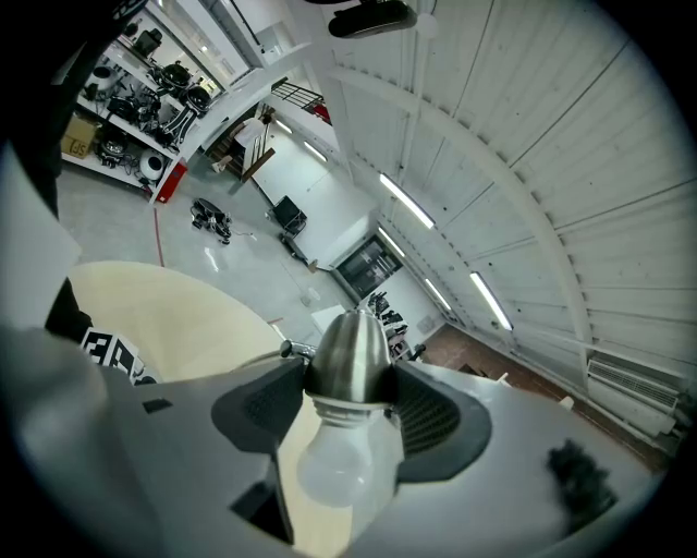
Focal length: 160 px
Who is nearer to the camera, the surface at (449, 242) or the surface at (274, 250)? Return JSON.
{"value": "surface at (449, 242)"}
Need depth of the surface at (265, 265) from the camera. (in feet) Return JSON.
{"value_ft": 8.7}
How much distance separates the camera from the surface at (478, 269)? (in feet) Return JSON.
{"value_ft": 8.7}
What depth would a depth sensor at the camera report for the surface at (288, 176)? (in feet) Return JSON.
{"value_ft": 14.9}
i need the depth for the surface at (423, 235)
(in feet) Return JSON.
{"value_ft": 12.4}
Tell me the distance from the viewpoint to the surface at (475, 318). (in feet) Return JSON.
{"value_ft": 13.9}
